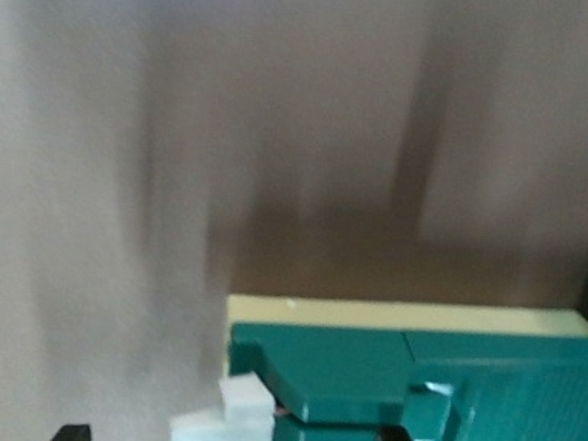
Give the 3D distance separating the spot at pixel (x=239, y=282) and the load switch at (x=457, y=403). In inches, please.
Answer: 2.9
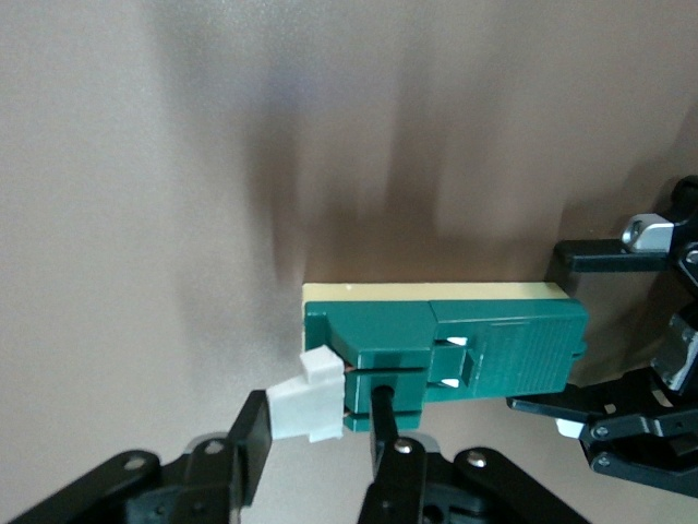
Give the 3D distance separating the slim dark green load switch at (x=459, y=352) and the spot at pixel (x=130, y=320). In inches, please.
Answer: 5.6
